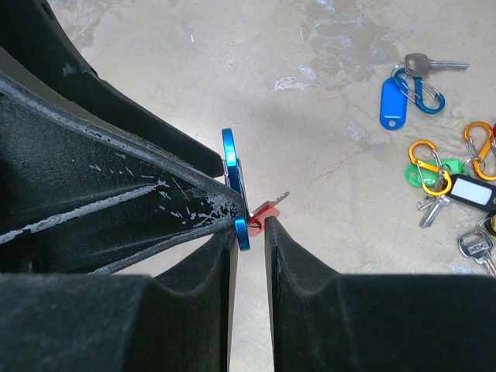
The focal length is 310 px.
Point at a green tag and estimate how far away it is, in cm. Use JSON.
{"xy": [455, 167], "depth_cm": 25.8}
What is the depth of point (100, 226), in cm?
10.2
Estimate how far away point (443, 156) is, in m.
0.264
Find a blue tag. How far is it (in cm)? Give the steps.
Position in the image: (393, 100)
Opposite edges: (391, 130), (395, 83)
Apparent span = √((395 − 391)² + (130 − 83)²) = 47 px
Physical span ≈ 4.2 cm
Distance = focal length × physical span / apparent span = 310 × 4.2 / 47 = 27.7 cm
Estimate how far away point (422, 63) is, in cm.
26.8
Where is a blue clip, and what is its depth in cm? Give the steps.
Position in the image: (421, 85)
Opposite edges: (410, 100), (426, 83)
Apparent span = √((426 − 410)² + (100 − 83)²) = 23 px
Physical span ≈ 2.1 cm
Distance = focal length × physical span / apparent span = 310 × 2.1 / 23 = 28.3 cm
